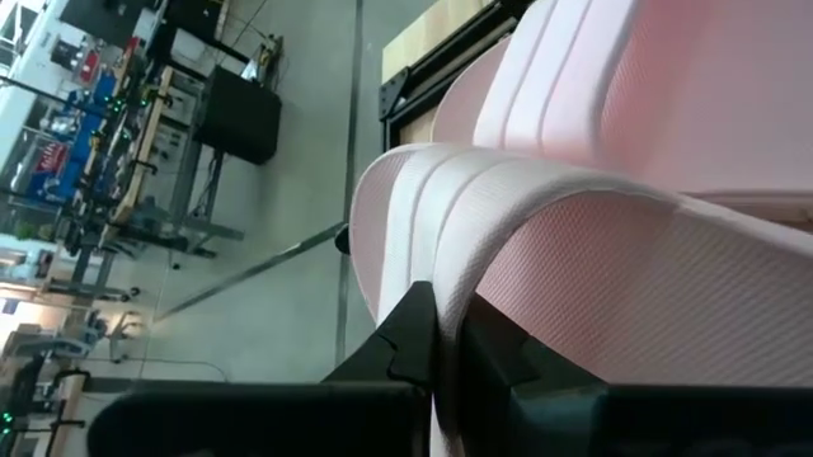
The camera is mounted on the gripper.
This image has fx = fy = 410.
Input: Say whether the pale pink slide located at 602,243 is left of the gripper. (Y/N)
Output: N
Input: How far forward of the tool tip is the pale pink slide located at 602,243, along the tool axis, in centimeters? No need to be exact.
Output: 3
